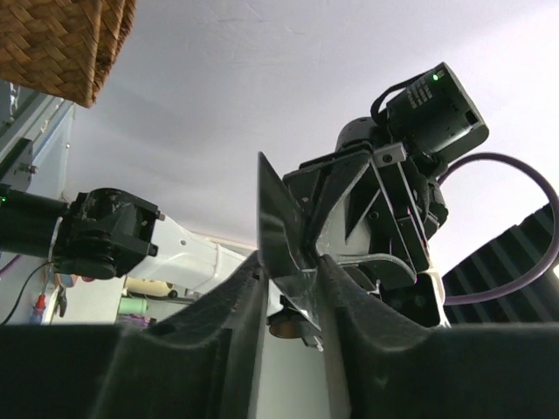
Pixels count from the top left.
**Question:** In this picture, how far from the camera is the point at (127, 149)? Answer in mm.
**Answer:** 669

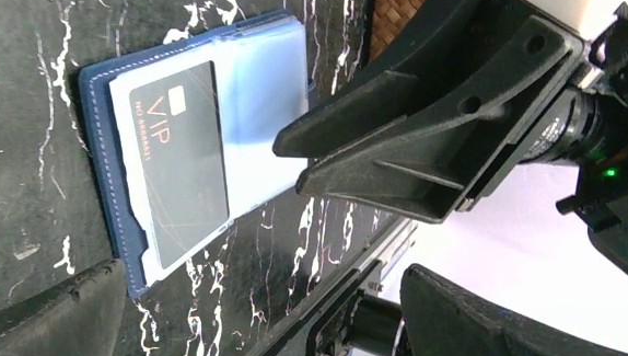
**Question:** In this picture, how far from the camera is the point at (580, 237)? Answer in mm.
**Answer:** 689

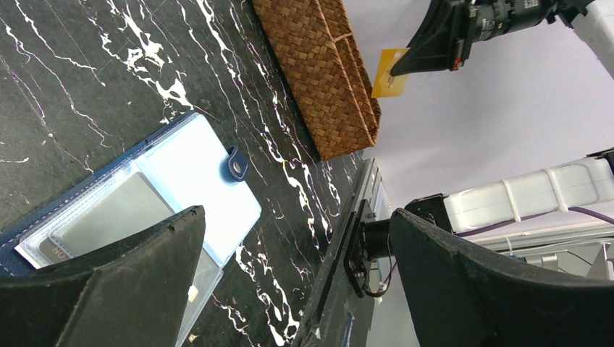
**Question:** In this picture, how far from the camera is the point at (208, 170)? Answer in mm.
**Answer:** 225

